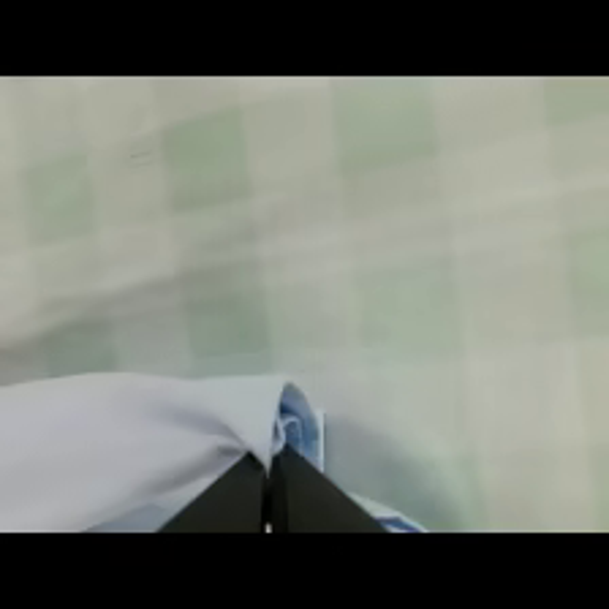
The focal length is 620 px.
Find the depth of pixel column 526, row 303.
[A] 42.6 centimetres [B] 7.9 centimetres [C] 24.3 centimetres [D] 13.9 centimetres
C
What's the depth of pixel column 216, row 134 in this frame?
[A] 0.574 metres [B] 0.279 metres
B
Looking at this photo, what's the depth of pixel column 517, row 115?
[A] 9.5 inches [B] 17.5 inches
A
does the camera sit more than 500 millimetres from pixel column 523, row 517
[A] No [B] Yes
A
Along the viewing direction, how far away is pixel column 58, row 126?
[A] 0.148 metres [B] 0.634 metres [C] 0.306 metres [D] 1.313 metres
C
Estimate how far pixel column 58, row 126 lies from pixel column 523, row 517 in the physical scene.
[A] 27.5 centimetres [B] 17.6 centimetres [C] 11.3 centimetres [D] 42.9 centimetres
A
